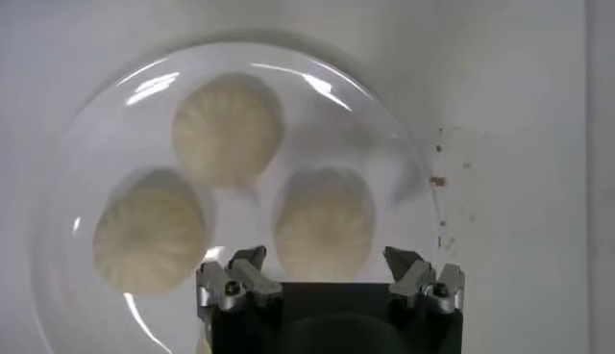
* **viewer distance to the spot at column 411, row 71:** 27.9 cm
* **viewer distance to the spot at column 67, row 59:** 25.8 cm
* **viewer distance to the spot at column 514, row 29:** 28.6 cm
